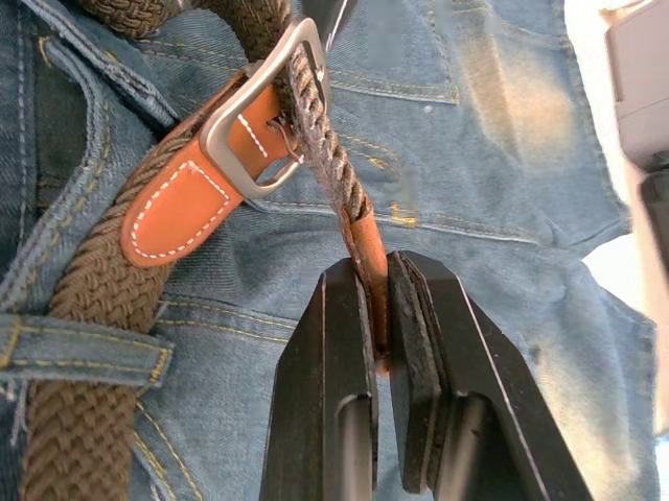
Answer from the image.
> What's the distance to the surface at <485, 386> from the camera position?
5.7 cm from the camera.
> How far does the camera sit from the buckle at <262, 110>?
Approximately 9.7 cm.
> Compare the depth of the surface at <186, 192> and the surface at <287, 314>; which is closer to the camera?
Going with the surface at <186, 192>.
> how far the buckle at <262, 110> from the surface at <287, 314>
It comes to 6.8 cm.
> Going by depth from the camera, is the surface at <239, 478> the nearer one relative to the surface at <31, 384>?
No.
